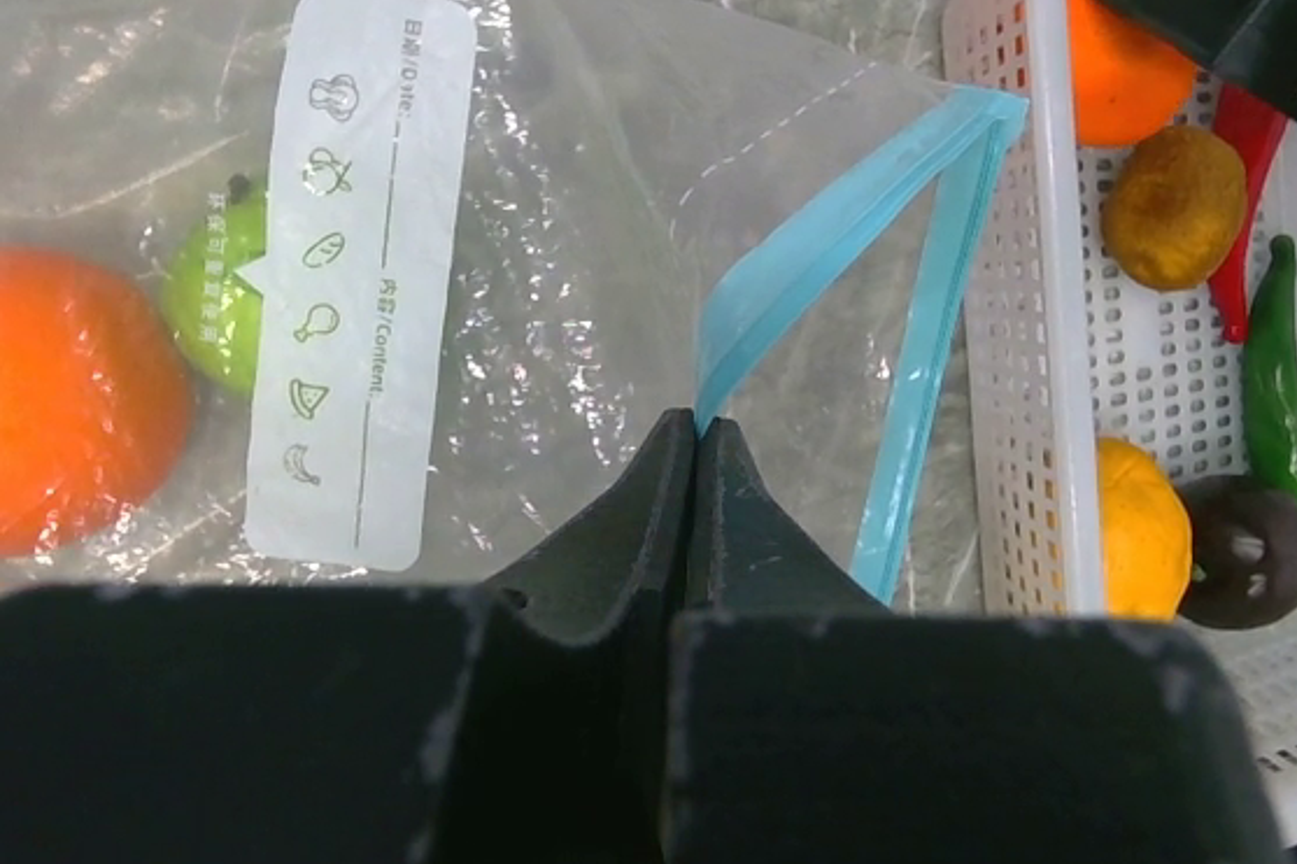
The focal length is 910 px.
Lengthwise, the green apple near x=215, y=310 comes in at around 5.4 centimeters.
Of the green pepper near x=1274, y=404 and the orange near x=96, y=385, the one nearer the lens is the orange.
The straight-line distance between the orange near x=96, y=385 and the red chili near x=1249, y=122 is 43.5 centimeters.
